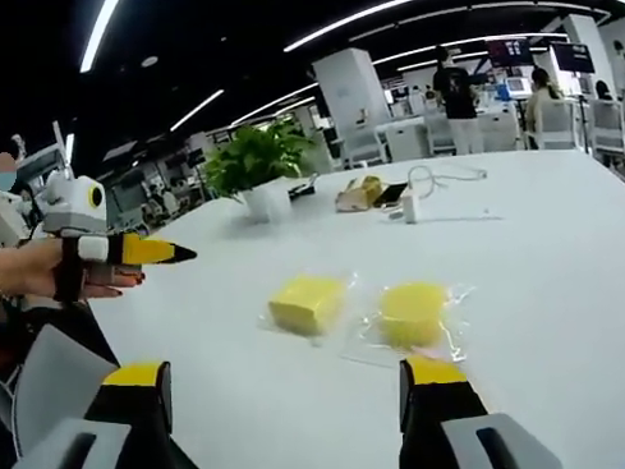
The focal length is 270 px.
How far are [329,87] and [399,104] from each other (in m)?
1.56

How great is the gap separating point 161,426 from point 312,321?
0.943 ft

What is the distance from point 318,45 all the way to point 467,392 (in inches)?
216.01

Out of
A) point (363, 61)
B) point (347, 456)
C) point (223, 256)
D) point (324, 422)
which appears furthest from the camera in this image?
point (363, 61)

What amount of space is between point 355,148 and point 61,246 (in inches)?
141.79

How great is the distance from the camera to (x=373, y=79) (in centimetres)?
483.2

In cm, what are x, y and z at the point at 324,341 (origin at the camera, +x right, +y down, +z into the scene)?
(1.7, 13.8, 32.8)

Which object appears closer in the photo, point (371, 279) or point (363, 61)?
point (371, 279)

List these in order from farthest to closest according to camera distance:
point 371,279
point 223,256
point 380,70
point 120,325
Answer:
point 380,70 → point 223,256 → point 120,325 → point 371,279

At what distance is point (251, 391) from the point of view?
10.92 inches

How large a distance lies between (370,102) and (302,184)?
4530 mm

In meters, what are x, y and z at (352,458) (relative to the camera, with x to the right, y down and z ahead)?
(0.041, 0.192, 0.172)

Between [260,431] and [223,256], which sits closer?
[260,431]

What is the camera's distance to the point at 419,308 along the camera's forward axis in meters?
0.27

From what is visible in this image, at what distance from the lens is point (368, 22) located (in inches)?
144.79

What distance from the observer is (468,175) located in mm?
716

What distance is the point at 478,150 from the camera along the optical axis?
2399 millimetres

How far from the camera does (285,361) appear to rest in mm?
313

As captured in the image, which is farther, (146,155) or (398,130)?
(146,155)

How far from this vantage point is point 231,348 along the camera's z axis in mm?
363

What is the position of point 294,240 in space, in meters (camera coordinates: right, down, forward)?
(-0.045, 0.016, 0.683)

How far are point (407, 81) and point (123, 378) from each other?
6458 millimetres

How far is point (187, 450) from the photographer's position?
0.20 metres
